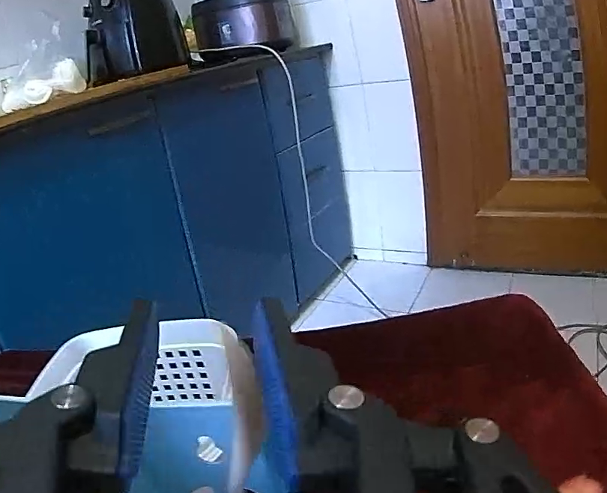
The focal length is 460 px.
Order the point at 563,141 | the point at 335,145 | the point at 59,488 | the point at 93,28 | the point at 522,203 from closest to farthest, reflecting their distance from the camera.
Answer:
the point at 59,488 < the point at 93,28 < the point at 563,141 < the point at 522,203 < the point at 335,145

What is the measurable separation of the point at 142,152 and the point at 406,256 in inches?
42.38

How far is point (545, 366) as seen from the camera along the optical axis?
314mm

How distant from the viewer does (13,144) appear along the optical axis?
59.8 centimetres

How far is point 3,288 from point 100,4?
761mm

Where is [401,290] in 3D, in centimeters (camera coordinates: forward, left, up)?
(149.5, -32.6, -14.7)

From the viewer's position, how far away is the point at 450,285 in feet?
4.780

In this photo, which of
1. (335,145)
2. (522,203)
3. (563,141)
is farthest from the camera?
(335,145)

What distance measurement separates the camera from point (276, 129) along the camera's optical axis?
1217 mm

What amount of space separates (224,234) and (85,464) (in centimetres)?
102.4

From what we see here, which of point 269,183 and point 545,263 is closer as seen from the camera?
point 269,183

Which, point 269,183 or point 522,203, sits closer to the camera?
point 269,183

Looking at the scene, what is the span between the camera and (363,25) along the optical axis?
1331 millimetres

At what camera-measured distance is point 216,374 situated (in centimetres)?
30.5

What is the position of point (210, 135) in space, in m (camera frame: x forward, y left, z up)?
(0.999, 0.207, 0.251)

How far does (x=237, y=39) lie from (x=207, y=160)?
1.583ft

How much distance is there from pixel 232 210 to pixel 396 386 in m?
0.825

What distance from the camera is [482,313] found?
1.292 feet

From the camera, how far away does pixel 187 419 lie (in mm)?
150

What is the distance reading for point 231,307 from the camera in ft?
3.708

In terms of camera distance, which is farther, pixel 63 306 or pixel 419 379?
pixel 63 306

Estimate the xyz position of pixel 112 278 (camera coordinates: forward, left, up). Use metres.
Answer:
(0.806, 0.352, -0.065)

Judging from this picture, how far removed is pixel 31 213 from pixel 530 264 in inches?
55.29
